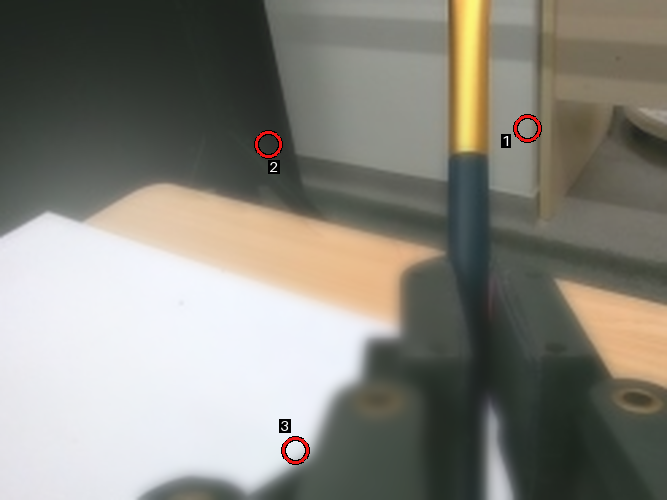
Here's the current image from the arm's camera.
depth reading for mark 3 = 0.26 m.
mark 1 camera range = 1.29 m.
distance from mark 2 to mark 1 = 0.75 m.
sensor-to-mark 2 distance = 1.72 m.
